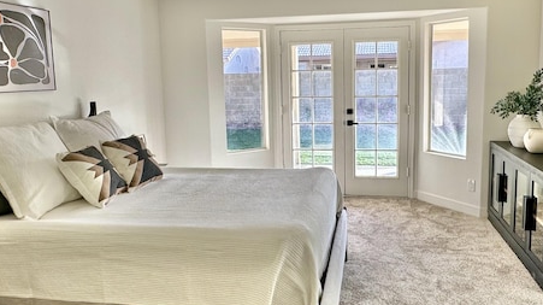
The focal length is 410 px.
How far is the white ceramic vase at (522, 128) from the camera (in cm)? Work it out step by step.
Endpoints: (534, 120), (513, 146)
Actual size ~ 28.6 cm
Apparent size = sqrt((534 - 513)**2 + (146 - 120)**2) = 33 px
Distance = focal length * actual size / apparent size = 410 * 28.6 / 33 = 355.3 cm
